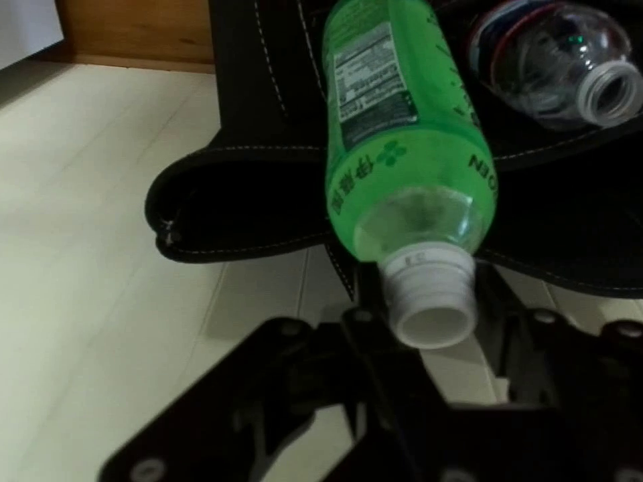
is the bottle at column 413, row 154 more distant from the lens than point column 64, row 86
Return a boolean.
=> False
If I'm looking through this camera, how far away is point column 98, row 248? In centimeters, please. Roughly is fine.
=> About 54cm.
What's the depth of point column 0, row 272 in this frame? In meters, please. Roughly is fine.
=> About 0.50m.
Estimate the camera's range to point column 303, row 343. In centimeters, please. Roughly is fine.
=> About 11cm.
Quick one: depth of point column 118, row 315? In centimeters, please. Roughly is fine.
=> About 46cm.
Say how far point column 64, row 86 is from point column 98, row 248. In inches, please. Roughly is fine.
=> About 21in.
